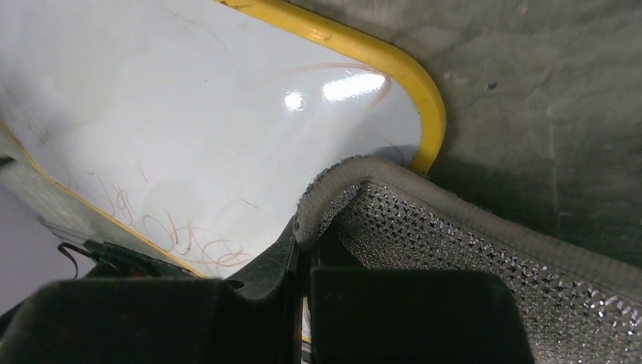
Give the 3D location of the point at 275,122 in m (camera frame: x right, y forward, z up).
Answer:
(-0.020, 0.129, 0.023)

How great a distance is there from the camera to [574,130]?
81 mm

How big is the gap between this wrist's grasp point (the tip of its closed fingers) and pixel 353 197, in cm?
4.2

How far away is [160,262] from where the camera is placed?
1.267 ft

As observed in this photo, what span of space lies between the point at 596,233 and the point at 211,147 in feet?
0.513

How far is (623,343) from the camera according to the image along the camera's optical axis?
0.093m

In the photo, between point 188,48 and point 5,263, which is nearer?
point 188,48

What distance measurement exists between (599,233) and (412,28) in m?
0.081

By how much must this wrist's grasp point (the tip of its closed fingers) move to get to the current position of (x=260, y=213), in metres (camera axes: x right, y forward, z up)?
(-0.032, 0.037, 0.000)

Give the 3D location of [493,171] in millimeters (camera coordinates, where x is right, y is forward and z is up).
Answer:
(51, 99, 3)

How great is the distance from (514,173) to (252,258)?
190 mm

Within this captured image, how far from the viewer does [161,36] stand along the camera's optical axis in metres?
0.124

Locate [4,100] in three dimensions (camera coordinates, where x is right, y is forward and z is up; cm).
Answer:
(-25.5, 25.8, 6.3)

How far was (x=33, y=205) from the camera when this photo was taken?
56.5cm

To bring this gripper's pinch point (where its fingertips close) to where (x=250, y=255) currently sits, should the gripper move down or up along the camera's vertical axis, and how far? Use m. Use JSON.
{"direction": "down", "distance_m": 0.036}

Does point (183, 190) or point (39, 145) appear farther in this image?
point (39, 145)

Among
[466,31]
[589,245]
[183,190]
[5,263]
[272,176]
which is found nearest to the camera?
[466,31]

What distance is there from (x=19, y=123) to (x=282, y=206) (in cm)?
27.7

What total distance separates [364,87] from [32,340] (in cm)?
9.0

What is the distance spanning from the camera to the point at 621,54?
0.067m

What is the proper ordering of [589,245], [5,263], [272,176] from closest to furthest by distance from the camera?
[589,245] < [272,176] < [5,263]

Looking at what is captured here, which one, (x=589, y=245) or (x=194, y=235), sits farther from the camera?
(x=194, y=235)

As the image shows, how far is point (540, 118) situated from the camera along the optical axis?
3.27 inches

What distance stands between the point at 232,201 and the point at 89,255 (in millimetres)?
472

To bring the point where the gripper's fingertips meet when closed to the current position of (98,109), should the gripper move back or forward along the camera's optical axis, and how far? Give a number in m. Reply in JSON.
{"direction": "forward", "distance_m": 0.041}

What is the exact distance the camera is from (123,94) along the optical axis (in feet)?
0.545

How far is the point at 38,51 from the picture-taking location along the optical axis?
0.584 feet
